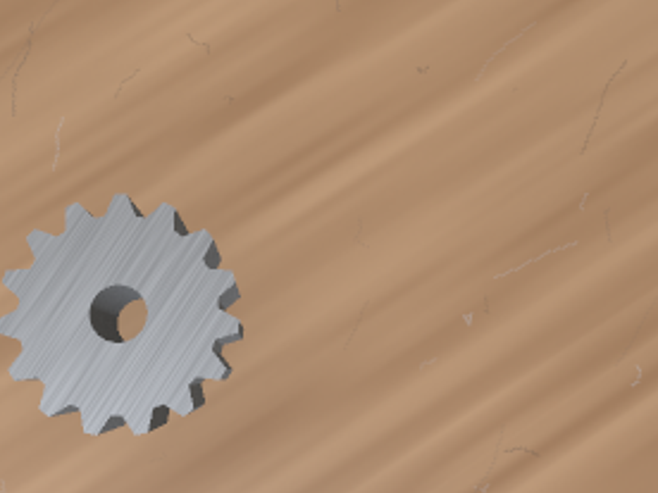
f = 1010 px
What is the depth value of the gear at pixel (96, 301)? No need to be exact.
Roughly 5 inches from the viewpoint.

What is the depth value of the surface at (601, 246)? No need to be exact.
Roughly 6 inches from the viewpoint.

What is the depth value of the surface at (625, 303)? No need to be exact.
Roughly 6 inches from the viewpoint.

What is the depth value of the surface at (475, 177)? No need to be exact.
Roughly 6 inches from the viewpoint.

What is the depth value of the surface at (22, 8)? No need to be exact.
Roughly 6 inches from the viewpoint.

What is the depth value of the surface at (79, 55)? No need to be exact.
Roughly 6 inches from the viewpoint.

